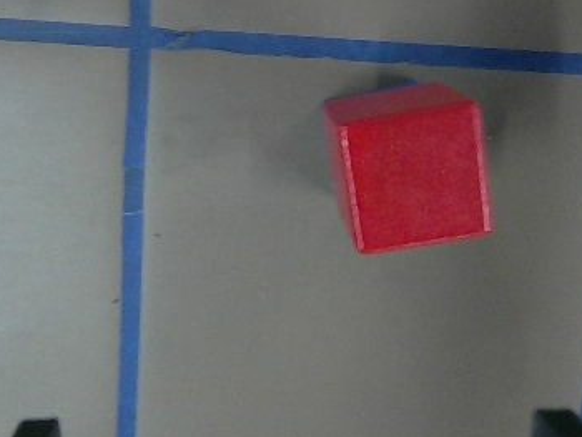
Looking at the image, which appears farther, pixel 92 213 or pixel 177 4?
pixel 92 213

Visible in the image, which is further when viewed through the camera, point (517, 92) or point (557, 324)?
point (557, 324)

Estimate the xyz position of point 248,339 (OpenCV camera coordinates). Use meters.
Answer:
(-0.021, 0.061, 0.393)

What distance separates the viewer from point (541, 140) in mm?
373

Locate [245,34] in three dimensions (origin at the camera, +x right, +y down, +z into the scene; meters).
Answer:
(-0.021, -0.084, 0.347)

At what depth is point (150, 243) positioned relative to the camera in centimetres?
37.4

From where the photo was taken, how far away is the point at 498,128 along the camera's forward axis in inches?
14.56

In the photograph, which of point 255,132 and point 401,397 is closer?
point 255,132

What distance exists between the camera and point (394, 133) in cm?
27.0

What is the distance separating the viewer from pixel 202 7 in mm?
342

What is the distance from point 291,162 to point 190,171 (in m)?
0.048

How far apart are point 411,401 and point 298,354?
6.4 cm

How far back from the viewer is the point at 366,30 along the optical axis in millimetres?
351

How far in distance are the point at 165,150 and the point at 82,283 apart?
79 millimetres

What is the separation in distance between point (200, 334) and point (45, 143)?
121 mm

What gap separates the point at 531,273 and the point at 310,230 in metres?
0.111

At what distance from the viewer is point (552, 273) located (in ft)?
1.293

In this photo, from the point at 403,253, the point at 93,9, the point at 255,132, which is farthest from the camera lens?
the point at 403,253

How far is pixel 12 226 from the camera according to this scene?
36.6 cm

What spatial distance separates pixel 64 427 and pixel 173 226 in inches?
4.84

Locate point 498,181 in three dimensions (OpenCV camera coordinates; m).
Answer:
(0.099, -0.018, 0.378)

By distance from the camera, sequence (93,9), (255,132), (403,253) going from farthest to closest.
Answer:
(403,253), (255,132), (93,9)

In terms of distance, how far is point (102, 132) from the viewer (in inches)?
14.01
